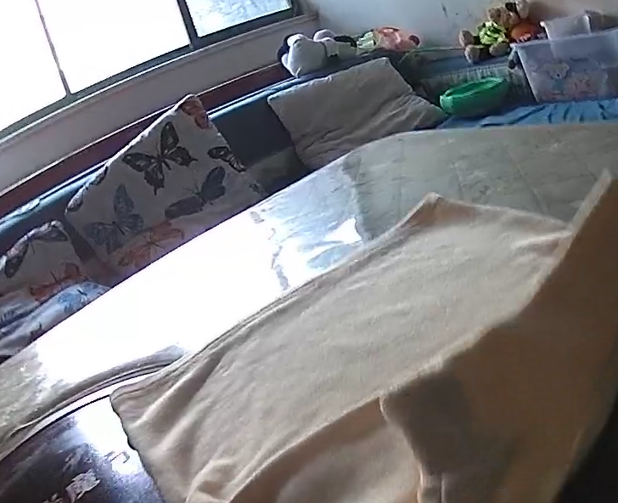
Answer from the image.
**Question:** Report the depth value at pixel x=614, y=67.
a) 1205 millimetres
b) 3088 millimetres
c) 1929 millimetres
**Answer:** c)

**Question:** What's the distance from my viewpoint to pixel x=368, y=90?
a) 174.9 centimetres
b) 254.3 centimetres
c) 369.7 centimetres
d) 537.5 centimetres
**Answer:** b)

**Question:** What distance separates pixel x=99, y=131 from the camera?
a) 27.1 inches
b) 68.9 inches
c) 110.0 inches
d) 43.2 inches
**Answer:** c)

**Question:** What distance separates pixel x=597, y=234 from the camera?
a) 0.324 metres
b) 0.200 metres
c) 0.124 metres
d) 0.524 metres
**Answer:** b)

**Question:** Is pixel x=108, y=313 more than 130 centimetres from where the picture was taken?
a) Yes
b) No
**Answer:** b)

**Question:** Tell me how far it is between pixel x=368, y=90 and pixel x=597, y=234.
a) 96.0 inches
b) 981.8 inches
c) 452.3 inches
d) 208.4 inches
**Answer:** a)

